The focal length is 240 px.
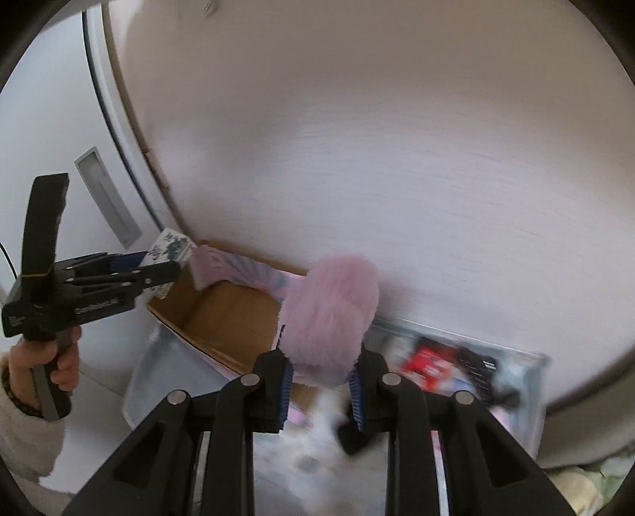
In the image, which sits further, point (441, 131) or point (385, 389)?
point (441, 131)

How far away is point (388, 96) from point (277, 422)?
207mm

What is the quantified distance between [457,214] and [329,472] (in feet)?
1.035

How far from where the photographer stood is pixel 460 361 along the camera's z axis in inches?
11.12

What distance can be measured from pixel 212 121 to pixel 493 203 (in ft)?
1.016

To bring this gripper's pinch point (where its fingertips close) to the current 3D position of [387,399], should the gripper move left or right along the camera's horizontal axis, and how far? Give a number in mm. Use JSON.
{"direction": "right", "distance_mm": 21}

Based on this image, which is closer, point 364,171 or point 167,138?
point 364,171

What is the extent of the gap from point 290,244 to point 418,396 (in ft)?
0.932

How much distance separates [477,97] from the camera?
0.366 ft

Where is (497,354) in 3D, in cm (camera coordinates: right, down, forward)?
(26.3, 12.7, 26.9)

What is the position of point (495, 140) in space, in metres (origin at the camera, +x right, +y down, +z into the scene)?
(0.132, -0.094, 0.126)

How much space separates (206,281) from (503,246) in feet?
1.623

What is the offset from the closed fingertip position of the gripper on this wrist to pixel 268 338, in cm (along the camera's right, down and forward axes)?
(-8.4, 8.3, 26.4)

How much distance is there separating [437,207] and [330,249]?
14.3cm

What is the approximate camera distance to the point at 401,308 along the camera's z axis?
0.314 m

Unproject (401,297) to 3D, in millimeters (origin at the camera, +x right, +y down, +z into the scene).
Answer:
(107, 38, 299)

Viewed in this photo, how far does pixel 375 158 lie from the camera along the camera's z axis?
7.60 inches

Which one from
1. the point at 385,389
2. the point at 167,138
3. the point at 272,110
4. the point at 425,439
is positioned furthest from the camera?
the point at 167,138

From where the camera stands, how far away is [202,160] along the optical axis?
0.960ft

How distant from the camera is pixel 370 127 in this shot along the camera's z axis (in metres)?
0.174

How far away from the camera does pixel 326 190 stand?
0.243 metres

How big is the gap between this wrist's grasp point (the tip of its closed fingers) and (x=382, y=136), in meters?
0.160

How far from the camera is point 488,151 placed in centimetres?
13.6

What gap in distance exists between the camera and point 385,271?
0.282 meters

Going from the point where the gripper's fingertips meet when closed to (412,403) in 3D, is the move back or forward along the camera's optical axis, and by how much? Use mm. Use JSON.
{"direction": "back", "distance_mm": 67}

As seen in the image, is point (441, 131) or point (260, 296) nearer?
point (441, 131)

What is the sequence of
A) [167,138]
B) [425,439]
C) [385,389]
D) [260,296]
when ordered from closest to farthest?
[425,439], [385,389], [167,138], [260,296]
